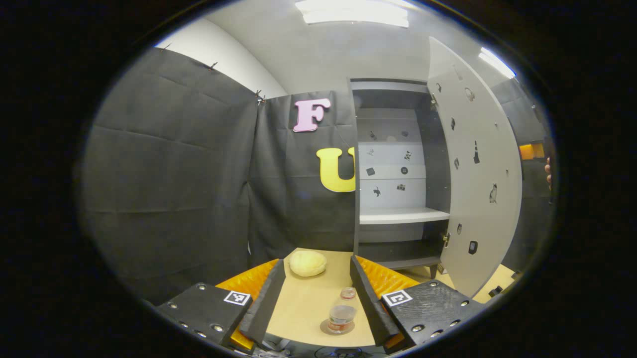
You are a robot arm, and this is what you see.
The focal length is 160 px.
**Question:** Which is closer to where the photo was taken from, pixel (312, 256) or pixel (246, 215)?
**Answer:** pixel (312, 256)

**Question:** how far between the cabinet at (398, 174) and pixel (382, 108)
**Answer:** 504 mm

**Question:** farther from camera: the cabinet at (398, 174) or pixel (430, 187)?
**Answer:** the cabinet at (398, 174)

